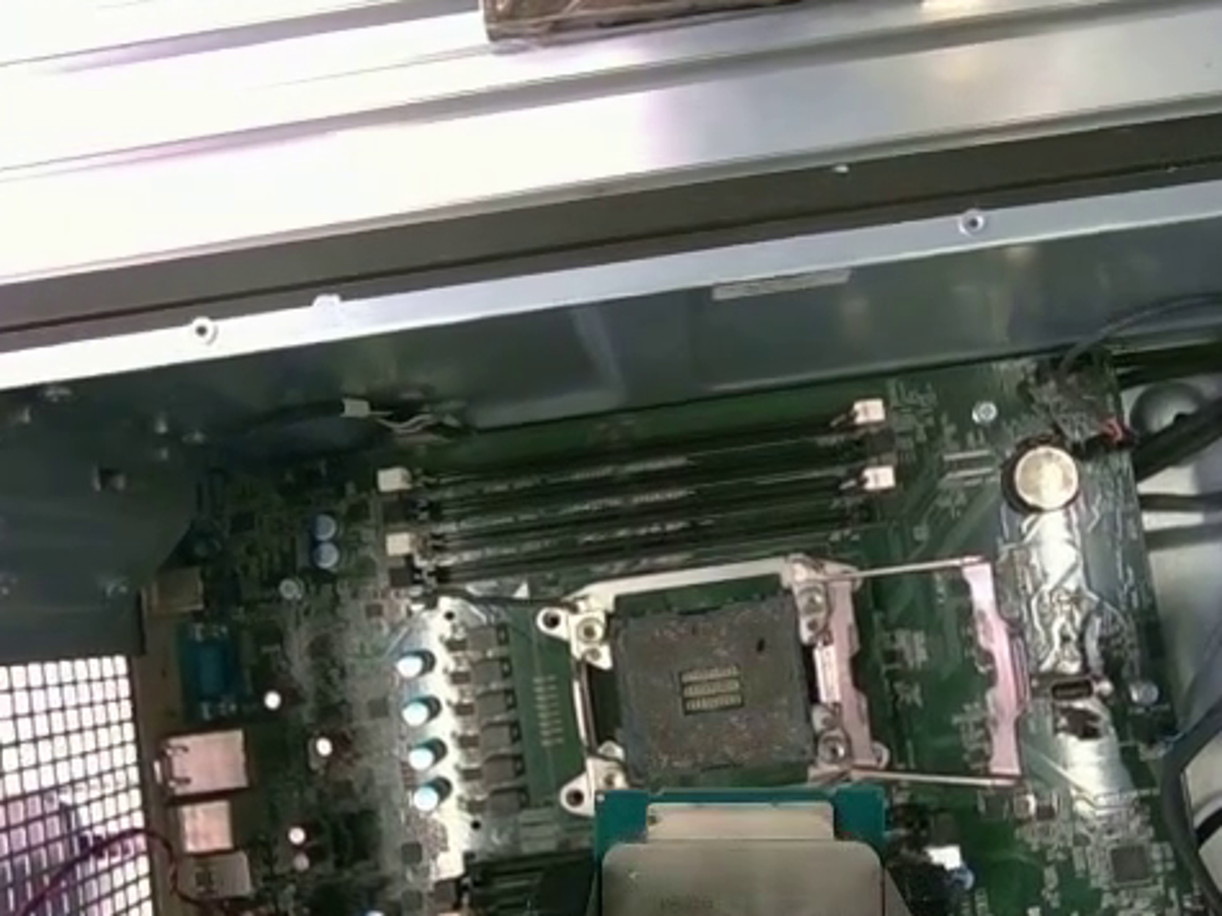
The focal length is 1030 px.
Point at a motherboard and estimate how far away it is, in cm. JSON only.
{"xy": [438, 636], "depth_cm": 32.2}
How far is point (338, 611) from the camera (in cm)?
32.5
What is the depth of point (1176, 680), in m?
0.329
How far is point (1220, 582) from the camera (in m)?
0.334
